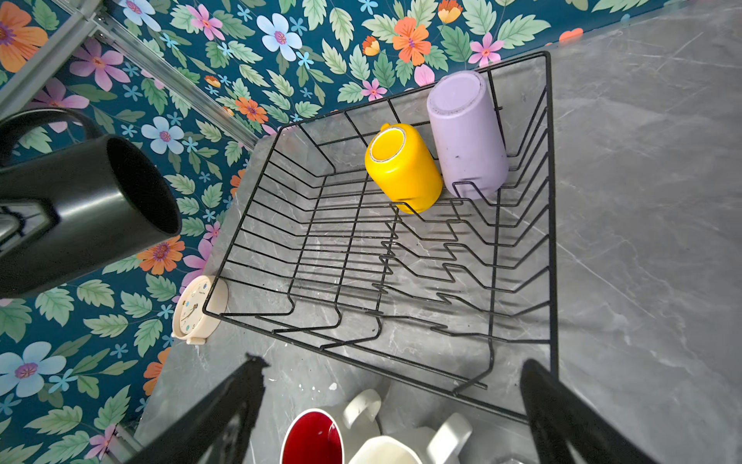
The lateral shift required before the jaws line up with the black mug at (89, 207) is 0.191 m left.
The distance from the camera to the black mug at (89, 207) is 0.167 m.
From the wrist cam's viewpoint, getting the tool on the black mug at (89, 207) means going up.
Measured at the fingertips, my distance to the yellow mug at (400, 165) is 0.244 m.
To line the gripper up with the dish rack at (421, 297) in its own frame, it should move 0.046 m right and 0.144 m down.
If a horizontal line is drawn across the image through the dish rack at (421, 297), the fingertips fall below it.
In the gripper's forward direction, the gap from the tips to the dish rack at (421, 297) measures 0.199 m.
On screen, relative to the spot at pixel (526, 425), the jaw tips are higher.
